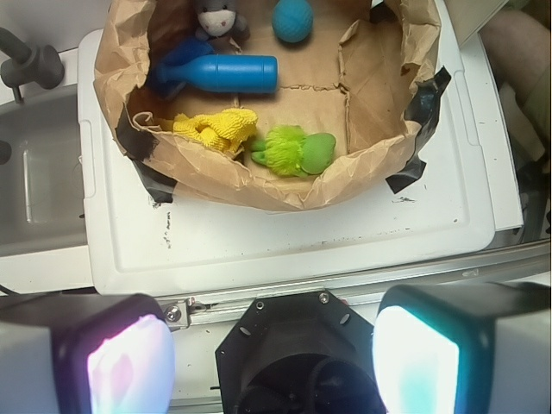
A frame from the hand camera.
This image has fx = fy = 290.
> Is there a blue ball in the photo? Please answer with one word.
Yes
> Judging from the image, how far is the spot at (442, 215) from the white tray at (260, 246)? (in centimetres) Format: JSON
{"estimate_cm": 18.5}
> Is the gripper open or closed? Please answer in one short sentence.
The gripper is open.
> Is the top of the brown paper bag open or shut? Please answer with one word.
Open
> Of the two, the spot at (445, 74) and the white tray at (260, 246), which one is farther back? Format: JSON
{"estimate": "white tray at (260, 246)"}
